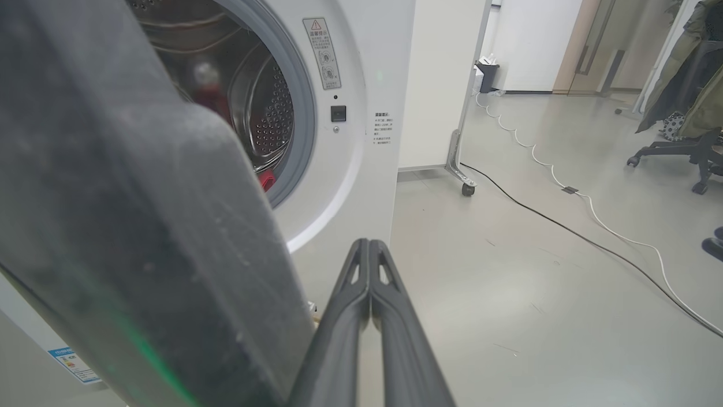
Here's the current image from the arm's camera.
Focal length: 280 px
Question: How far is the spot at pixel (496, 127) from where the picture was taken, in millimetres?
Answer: approximately 1769 mm

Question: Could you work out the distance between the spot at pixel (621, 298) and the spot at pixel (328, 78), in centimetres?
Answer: approximately 86.5 cm

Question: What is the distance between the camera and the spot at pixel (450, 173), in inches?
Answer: approximately 47.5 in

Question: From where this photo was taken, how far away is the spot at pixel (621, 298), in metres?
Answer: approximately 0.681 m

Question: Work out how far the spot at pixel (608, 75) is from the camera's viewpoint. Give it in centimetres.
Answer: approximately 255.5 cm

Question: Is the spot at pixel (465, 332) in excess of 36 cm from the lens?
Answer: yep

